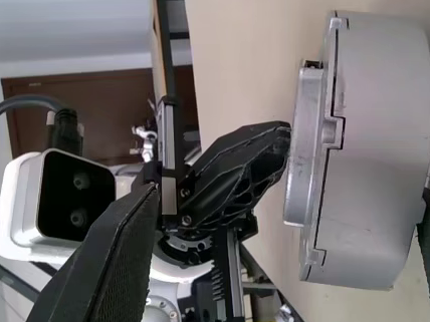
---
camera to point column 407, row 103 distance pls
Roughly 0.090 m from the viewpoint.
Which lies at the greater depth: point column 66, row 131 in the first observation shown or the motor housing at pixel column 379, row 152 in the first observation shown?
Point column 66, row 131 in the first observation shown, it's more distant.
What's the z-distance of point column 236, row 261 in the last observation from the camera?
Roughly 0.187 m from the viewpoint.
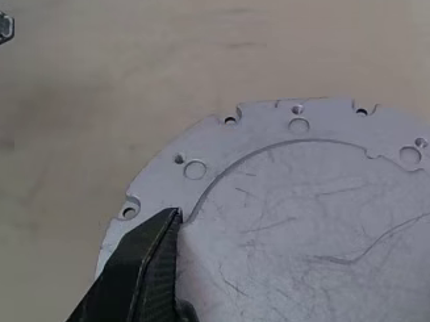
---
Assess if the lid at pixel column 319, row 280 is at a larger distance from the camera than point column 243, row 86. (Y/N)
N
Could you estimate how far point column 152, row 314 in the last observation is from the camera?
Point column 152, row 314 in the last observation sits about 0.081 m away.
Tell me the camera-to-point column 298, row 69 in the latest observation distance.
Depth: 0.167 m.
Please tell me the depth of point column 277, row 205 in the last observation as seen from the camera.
It's about 0.104 m away.
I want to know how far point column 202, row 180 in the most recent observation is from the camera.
The camera is 0.111 m from point column 202, row 180 in the most recent observation.
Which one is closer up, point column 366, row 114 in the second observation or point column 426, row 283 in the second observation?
Pretty sure it's point column 426, row 283 in the second observation.
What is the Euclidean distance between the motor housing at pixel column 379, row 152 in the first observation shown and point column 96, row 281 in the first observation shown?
~0.065 m
